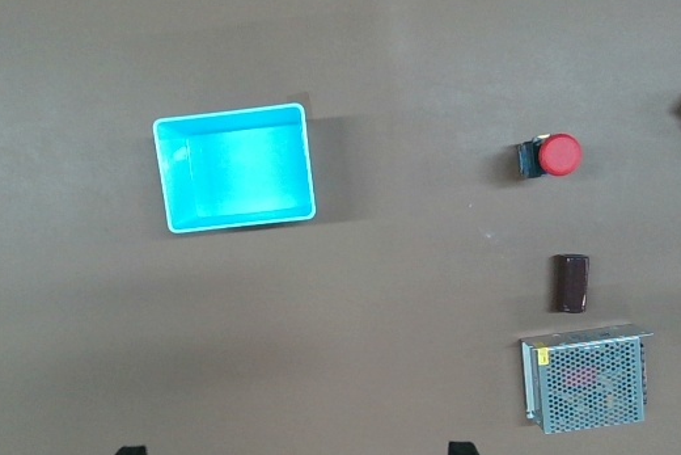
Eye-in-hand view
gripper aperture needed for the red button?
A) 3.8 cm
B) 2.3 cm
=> A
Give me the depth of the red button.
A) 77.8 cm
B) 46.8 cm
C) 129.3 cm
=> B
